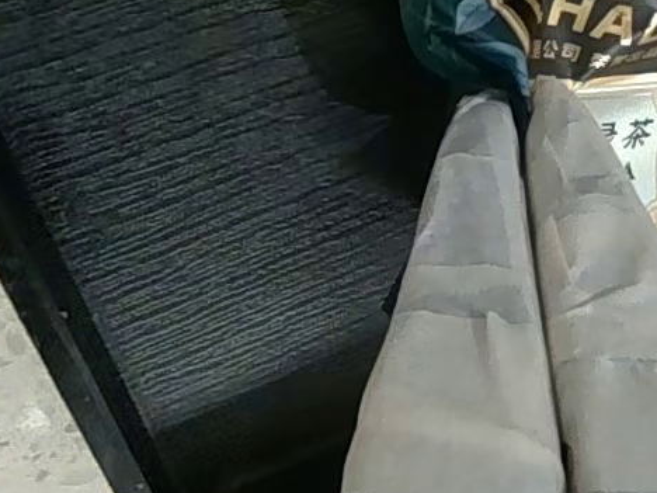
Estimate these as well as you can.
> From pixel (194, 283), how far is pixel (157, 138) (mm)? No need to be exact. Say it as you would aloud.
twenty-five millimetres
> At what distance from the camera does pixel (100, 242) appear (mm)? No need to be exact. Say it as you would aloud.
one hundred forty-five millimetres
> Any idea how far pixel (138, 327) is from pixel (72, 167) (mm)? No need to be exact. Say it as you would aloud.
twenty-nine millimetres
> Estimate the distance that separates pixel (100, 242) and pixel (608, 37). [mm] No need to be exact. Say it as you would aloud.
eighty-two millimetres
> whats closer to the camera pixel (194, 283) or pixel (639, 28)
pixel (639, 28)
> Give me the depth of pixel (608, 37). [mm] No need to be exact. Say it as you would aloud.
one hundred twenty-two millimetres
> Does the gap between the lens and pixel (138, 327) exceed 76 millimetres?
yes
